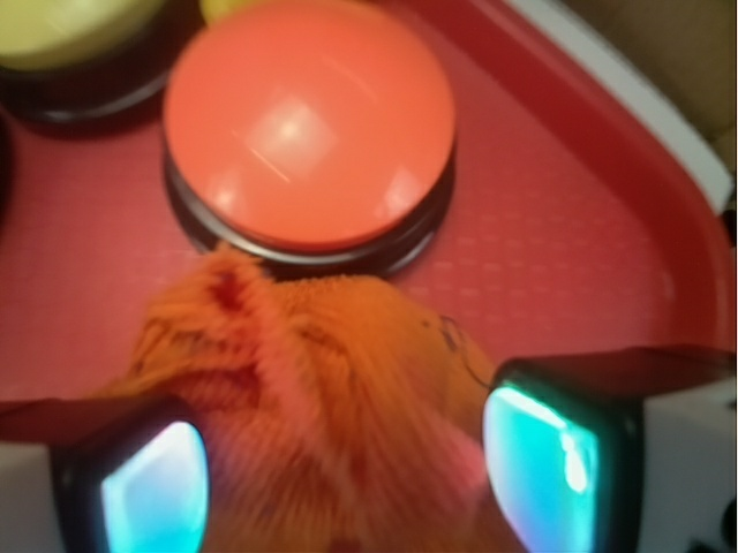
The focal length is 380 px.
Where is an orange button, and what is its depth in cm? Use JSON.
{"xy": [308, 108], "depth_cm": 9.1}
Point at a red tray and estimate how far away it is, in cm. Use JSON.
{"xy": [580, 242], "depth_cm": 12.7}
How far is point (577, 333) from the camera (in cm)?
12.0
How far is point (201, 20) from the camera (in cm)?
11.4
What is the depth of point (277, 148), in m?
0.088
